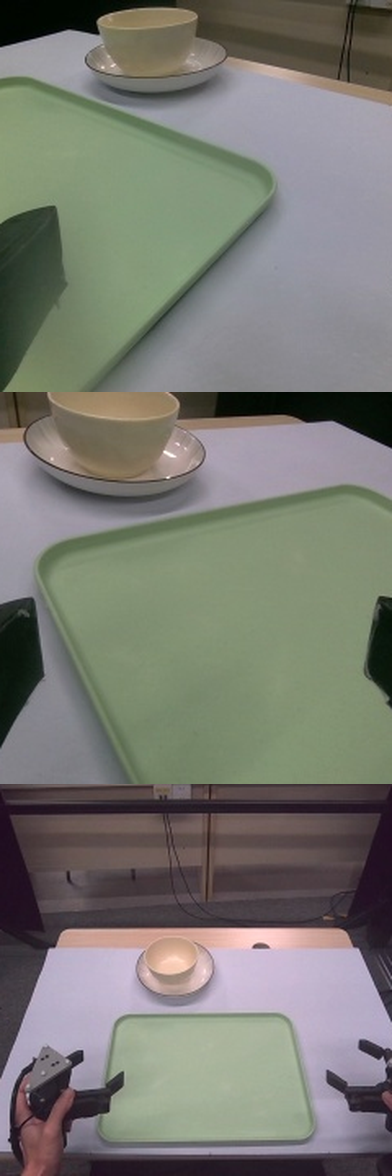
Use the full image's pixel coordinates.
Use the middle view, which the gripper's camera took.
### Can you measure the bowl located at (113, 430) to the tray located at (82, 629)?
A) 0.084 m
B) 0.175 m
B

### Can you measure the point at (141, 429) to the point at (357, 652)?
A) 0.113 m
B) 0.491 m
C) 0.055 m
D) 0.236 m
D

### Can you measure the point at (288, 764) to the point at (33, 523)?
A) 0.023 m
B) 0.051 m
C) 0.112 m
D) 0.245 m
D

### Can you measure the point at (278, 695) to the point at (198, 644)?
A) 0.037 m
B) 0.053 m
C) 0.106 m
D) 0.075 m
B

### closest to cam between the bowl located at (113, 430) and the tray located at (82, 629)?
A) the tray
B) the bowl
A

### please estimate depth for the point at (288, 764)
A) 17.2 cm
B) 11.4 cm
A

